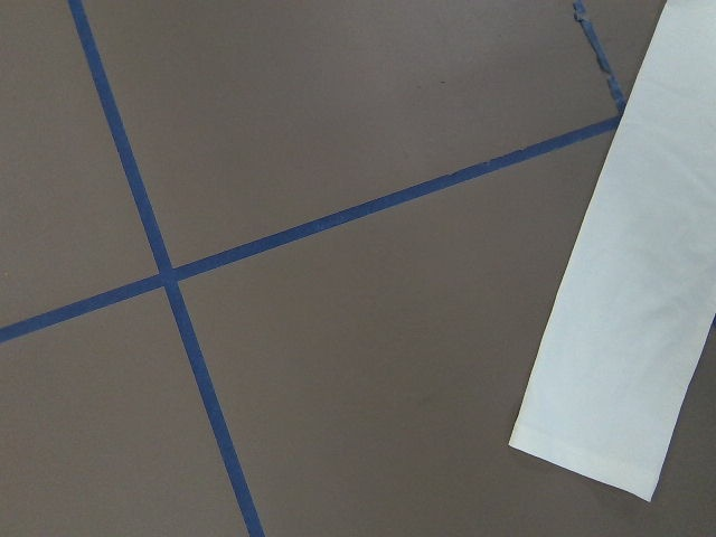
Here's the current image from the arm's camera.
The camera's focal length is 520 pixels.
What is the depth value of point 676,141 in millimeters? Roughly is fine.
roughly 444 mm

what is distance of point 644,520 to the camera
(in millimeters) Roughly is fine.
roughly 401 mm

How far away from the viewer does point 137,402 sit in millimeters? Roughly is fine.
roughly 375 mm

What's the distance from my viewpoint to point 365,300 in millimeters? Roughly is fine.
roughly 401 mm

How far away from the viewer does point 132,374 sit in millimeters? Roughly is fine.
roughly 377 mm

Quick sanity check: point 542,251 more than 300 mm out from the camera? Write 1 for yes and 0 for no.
1

